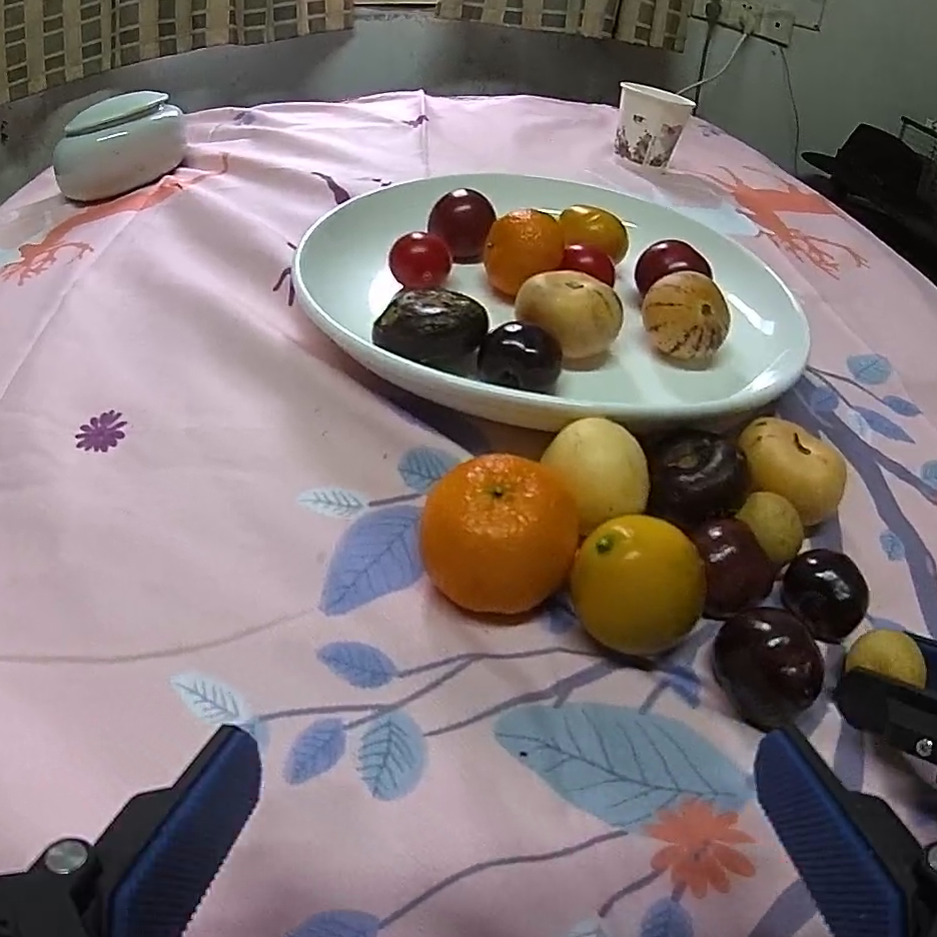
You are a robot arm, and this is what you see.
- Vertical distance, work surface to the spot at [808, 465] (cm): 2.3
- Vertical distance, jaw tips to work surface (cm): 3.2
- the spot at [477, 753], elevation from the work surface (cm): 0.0
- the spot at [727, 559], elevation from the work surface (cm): 1.7
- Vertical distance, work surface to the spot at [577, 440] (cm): 2.9
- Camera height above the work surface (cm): 15.6
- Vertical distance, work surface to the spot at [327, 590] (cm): 0.0
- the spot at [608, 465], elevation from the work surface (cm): 2.8
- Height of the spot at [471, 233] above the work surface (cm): 2.2
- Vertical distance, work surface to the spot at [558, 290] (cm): 3.4
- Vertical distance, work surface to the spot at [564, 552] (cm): 2.5
